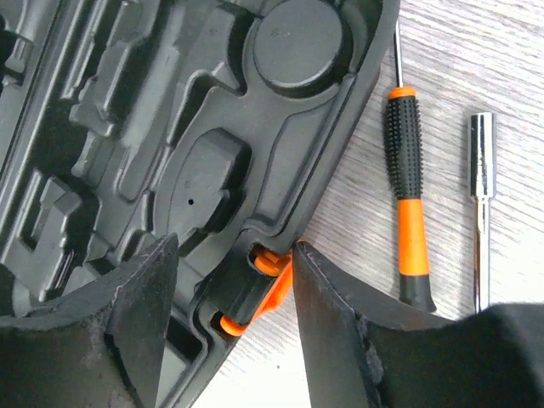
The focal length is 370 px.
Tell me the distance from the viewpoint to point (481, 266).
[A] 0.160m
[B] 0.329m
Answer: [A]
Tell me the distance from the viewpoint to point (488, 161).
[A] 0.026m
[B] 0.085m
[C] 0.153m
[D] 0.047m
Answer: [C]
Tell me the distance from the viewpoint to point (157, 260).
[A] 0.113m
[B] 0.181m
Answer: [A]
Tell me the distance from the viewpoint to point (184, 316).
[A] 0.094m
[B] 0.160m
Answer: [B]
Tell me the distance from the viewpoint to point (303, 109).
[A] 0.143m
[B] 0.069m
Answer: [A]
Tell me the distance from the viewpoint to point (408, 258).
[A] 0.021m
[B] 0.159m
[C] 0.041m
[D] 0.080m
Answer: [B]
